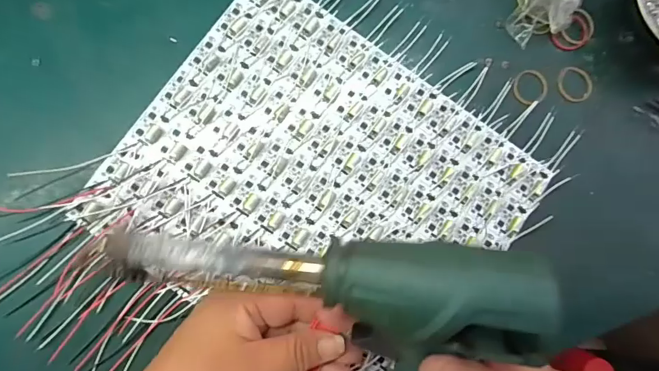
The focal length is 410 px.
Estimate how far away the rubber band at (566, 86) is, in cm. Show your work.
Opposite edges: (574, 66), (574, 103)
True size ≈ 3.1 cm
Apparent size = 103 - 66 = 37 px
Depth = focal length × true size / apparent size = 410 × 3.1 / 37 = 34.4 cm
